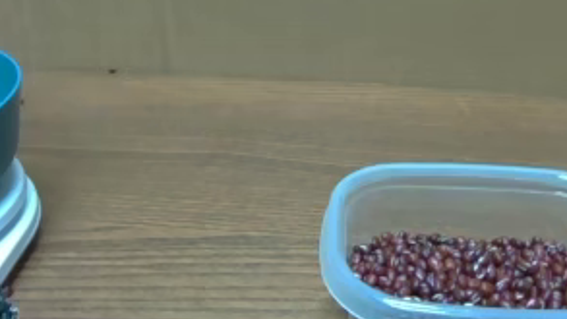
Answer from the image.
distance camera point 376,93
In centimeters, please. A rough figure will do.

60 centimeters

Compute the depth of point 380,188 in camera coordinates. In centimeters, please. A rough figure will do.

34 centimeters

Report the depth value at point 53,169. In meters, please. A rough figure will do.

0.49 meters

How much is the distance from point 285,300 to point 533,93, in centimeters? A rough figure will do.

37 centimeters

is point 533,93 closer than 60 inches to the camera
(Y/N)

Y

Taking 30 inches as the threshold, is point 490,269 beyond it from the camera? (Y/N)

N

